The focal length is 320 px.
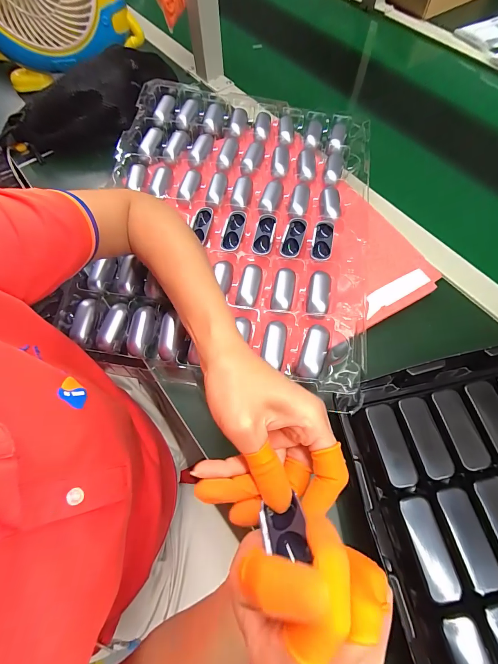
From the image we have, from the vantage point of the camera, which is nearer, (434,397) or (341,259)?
(434,397)

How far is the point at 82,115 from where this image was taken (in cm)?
45.9

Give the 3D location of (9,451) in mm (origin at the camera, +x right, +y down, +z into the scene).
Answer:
(-136, 67, 183)

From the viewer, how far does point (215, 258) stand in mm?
363

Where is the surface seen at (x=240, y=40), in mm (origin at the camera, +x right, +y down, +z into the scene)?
(-18, -601, 612)

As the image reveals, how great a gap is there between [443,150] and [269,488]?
0.663 metres

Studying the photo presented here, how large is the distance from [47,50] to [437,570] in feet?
2.764

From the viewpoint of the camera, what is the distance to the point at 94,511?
24.6cm

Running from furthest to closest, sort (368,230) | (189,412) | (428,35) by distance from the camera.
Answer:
1. (428,35)
2. (368,230)
3. (189,412)

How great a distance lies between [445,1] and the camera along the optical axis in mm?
621

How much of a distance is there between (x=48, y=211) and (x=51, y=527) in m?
0.230

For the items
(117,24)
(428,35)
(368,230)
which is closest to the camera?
(368,230)

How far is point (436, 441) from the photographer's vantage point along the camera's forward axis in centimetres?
27.0

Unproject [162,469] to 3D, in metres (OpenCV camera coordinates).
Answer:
(-0.113, 0.177, 0.424)

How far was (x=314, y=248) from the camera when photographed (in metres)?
0.361

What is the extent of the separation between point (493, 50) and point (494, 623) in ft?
2.860

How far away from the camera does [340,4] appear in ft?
2.253

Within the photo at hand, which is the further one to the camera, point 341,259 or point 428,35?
point 428,35

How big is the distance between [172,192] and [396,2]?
0.719 metres

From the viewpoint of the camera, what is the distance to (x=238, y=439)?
0.614 ft

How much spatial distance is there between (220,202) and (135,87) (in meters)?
0.255

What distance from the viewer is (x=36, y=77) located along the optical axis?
1.739ft

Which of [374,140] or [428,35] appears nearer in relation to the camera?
[374,140]
